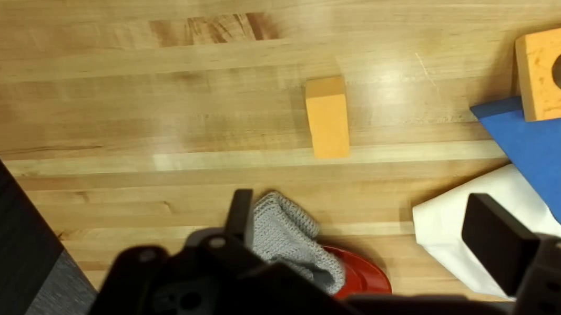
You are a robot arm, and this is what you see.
<question>The spot at pixel (459, 151) and the spot at pixel (435, 153): distance (mm)? A rough figure will do.</question>
<answer>27 millimetres</answer>
<question>Which is the far one, the spot at pixel (135, 175) or the spot at pixel (339, 24)?</question>
<answer>The spot at pixel (135, 175)</answer>
<question>What depth would a depth sensor at the camera report for the spot at pixel (435, 153) (mm)? A rough figure will do.</question>
<answer>433 millimetres</answer>
<question>Would the spot at pixel (407, 142) be farther from the viewpoint than the spot at pixel (386, 232)?</question>
<answer>Nope</answer>
<question>Let me check the distance from the spot at pixel (407, 142) to the spot at pixel (339, 24). Report lengths in mm. A rough figure will do.</question>
<answer>155 millimetres</answer>
<question>Farther one, the spot at pixel (327, 212) or the spot at pixel (459, 151)?</question>
<answer>The spot at pixel (327, 212)</answer>
<question>I'd like to know the distance between the spot at pixel (386, 232) and the spot at pixel (327, 212). Report lengths in mm. A rough figure will do.</question>
<answer>90 millimetres</answer>
